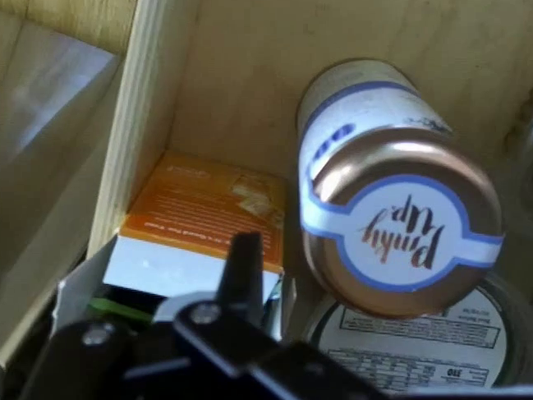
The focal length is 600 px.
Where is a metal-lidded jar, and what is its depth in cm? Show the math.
Pixel: (399, 204)
Edges: (300, 193), (491, 182)
Span in the image = √((491 − 300)² + (193 − 182)²) = 191 px
True span ≈ 6.1 cm
Depth = focal length × true span / span in the image = 600 × 6.1 / 191 = 19.2 cm
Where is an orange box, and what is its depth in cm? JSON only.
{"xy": [206, 200], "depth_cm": 27.9}
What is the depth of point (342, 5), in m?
0.30
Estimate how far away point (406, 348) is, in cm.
30.0
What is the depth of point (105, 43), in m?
0.83
